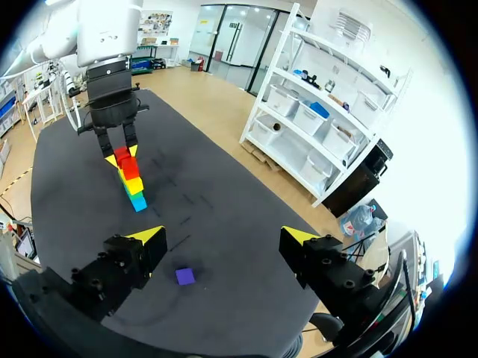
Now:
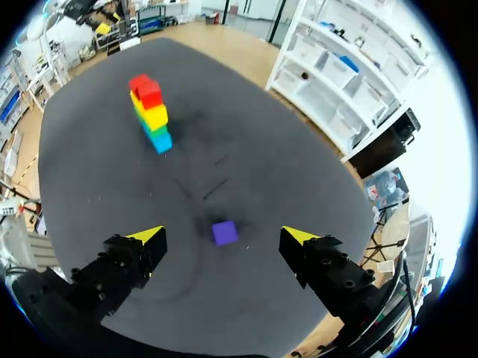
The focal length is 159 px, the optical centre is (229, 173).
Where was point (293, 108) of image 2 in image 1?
[266, 159]
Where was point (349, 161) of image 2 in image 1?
[322, 203]
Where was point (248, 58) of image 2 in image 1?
[226, 109]
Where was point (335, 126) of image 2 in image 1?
[307, 172]
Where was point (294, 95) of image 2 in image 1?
[267, 145]
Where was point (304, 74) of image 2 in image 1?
[276, 125]
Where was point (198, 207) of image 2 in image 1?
[166, 257]
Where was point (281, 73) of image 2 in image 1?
[255, 125]
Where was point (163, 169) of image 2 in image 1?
[139, 225]
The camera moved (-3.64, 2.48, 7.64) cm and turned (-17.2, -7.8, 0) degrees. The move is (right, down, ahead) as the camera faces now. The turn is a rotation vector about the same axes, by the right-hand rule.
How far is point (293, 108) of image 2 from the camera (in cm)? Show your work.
In image 1: (266, 159)
Lens distortion: too large to triangulate
Estimated depth ≈ 144.1 cm
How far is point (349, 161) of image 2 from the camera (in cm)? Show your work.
In image 1: (322, 203)
Lens distortion: too large to triangulate
Estimated depth ≈ 135.2 cm
